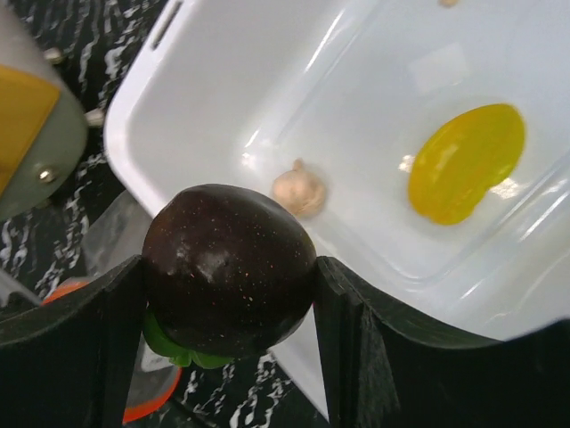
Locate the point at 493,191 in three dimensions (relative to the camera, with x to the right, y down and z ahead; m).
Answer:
(0.164, -0.018, 0.318)

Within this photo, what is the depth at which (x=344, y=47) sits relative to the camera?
0.359 meters

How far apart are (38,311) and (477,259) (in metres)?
0.321

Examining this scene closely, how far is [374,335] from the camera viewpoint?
79 mm

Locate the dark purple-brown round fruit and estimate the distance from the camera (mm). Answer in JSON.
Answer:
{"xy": [228, 263], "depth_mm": 115}

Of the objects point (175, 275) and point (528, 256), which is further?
point (528, 256)

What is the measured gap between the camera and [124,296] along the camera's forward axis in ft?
0.357

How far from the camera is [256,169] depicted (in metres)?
0.399

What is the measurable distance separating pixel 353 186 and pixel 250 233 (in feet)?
0.827

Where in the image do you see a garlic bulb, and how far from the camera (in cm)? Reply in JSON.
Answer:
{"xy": [299, 190], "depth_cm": 33.4}

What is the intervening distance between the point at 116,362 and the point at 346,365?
6.1 cm

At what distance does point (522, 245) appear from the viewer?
31.1 cm

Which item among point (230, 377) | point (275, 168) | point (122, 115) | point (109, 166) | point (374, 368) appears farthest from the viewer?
point (109, 166)

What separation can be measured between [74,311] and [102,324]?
10mm

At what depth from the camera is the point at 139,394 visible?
0.877 ft

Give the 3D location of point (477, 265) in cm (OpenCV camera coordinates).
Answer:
(15.5, 4.2, 32.4)

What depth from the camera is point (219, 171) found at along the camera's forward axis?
386 millimetres

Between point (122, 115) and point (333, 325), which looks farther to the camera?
point (122, 115)

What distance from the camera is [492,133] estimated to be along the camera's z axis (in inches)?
11.11
